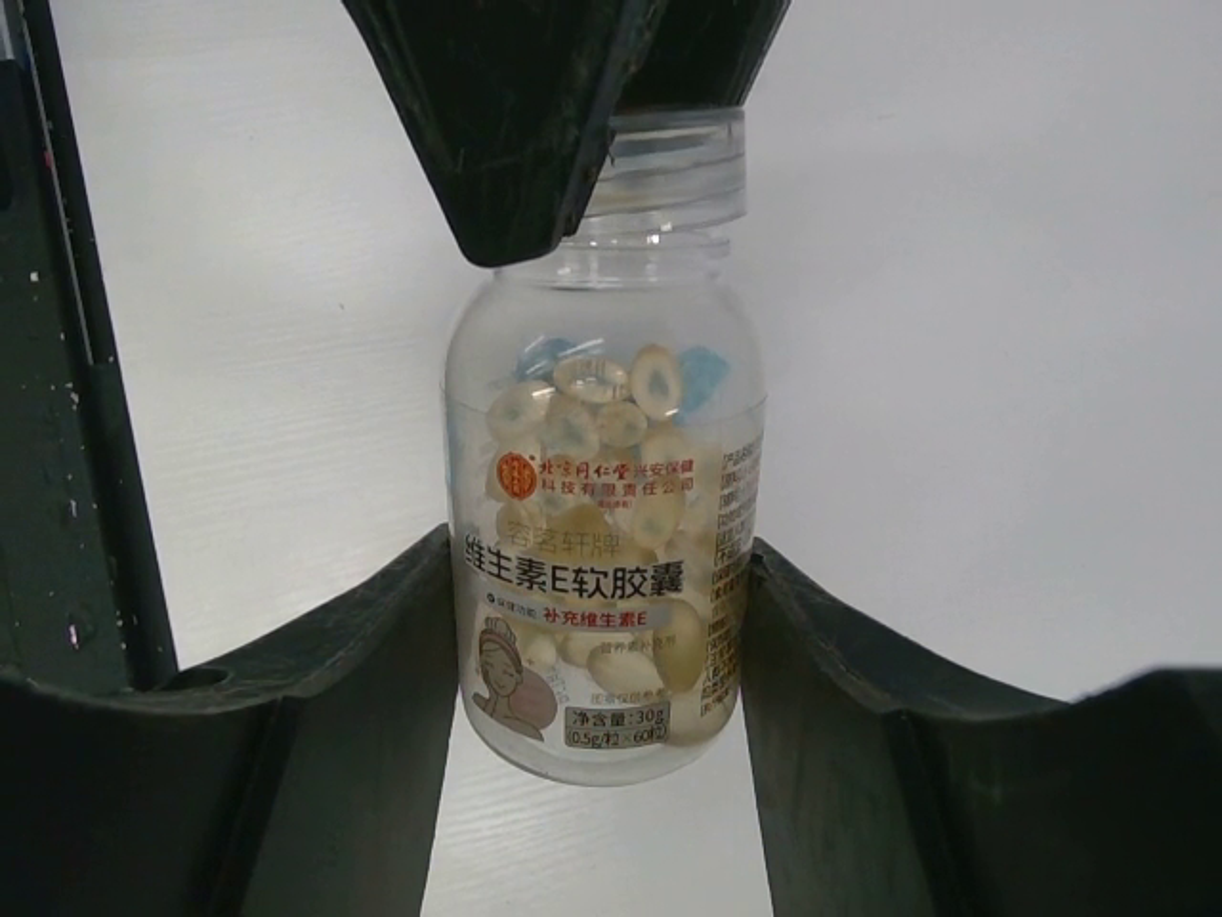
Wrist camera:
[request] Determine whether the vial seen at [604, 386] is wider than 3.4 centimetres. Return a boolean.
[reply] true
